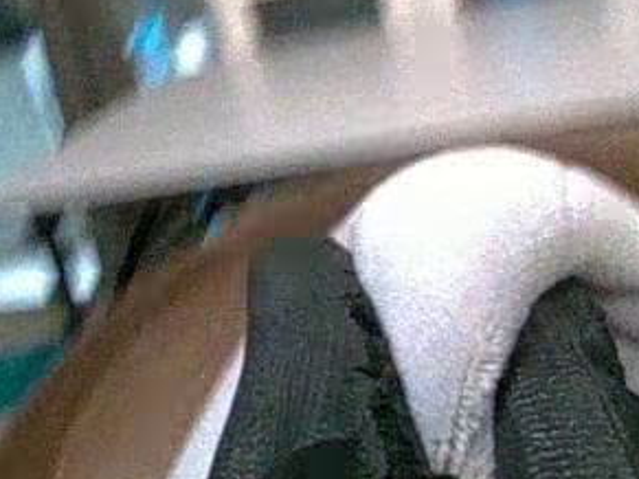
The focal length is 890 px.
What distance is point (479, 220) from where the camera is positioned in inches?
3.04

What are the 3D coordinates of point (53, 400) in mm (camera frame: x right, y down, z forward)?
(-194, 118, 668)

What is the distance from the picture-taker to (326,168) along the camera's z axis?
867 millimetres

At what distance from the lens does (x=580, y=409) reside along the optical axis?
6.4cm

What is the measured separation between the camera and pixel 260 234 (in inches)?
29.76

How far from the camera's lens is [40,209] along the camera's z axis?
3.212 ft

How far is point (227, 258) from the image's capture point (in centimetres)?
74.5

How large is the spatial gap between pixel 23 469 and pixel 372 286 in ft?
2.008

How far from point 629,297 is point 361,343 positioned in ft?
0.110

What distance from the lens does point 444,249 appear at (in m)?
0.076

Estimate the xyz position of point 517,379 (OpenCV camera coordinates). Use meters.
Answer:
(0.015, 0.011, 0.068)

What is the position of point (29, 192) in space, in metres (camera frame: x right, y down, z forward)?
(-0.318, -0.052, 0.990)

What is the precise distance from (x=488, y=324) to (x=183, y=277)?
0.681m

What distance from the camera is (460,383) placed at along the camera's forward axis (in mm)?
68

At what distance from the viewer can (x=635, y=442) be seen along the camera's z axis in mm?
61
